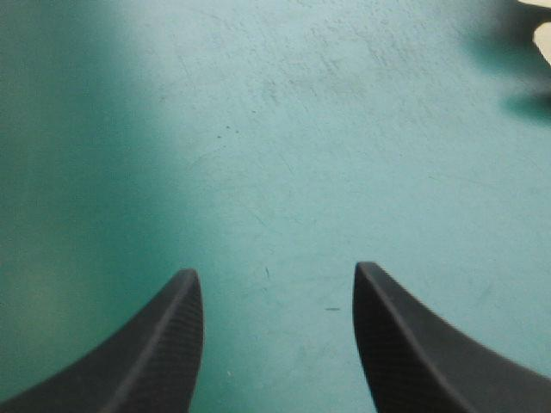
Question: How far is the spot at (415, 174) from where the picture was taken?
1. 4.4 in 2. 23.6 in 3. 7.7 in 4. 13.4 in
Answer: 4.

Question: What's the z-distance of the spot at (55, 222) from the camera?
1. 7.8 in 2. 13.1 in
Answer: 2.

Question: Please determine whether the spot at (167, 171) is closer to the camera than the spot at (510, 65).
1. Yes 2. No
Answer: 1.

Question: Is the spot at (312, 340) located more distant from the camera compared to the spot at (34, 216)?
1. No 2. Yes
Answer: 1.

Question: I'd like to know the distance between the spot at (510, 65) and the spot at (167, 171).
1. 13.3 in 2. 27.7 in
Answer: 1.

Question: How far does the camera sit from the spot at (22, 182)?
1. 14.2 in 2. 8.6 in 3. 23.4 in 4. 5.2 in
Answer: 1.

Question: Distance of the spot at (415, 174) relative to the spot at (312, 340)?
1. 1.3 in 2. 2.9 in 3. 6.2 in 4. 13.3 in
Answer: 3.

